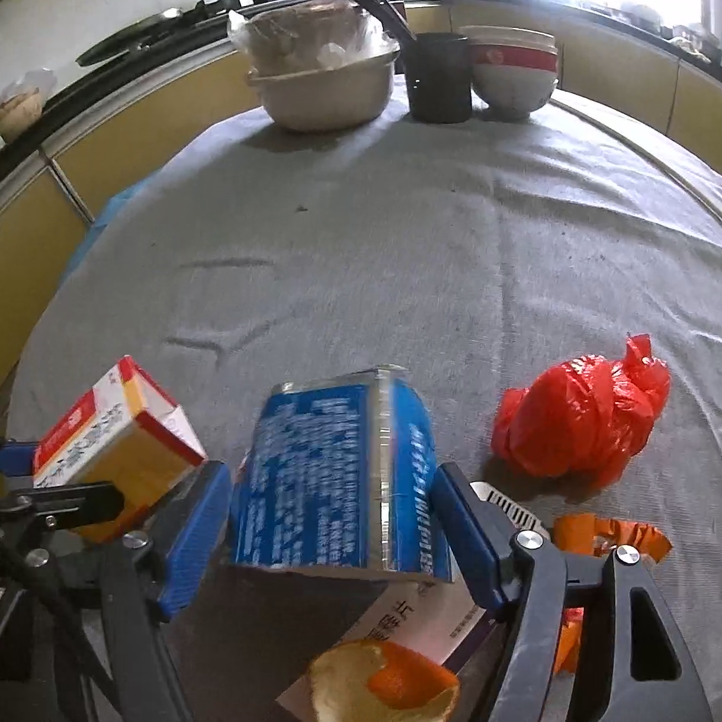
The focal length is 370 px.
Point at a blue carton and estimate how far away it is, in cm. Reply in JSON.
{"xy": [340, 469], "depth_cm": 10.6}
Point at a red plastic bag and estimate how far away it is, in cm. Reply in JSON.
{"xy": [587, 416], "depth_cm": 9.9}
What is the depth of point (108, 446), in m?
0.129
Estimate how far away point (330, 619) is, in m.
0.125
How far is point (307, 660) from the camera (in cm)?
11.6
